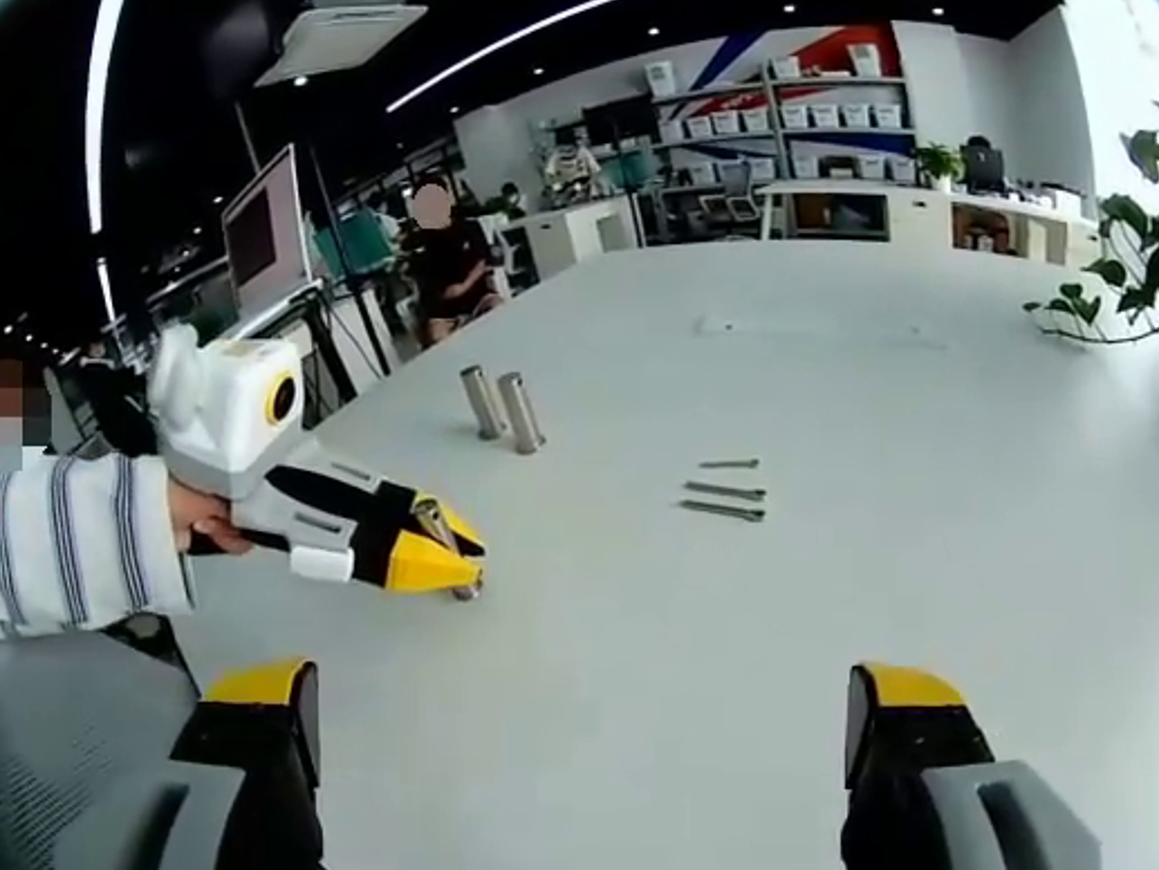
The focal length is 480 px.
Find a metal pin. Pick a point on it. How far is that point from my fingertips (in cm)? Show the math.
Where the fingertips would meet: pixel (574, 678), depth: about 12.5 cm
Metal pin: pixel (512, 384), depth: about 35.5 cm
Forward = object depth - fingertip depth = 35.5 - 12.5 = 23.0 cm
Right of the fingertips: about -4.0 cm
Down from the fingertips: about -12.0 cm
Total distance = sqrt(forward^2 + right^2 + down^2) = sqrt(23.0^2 + (-4.0)^2 + (-12.0)^2) = 26.2 cm
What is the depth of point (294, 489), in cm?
23.1
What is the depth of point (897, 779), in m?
0.051
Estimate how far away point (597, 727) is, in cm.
18.0
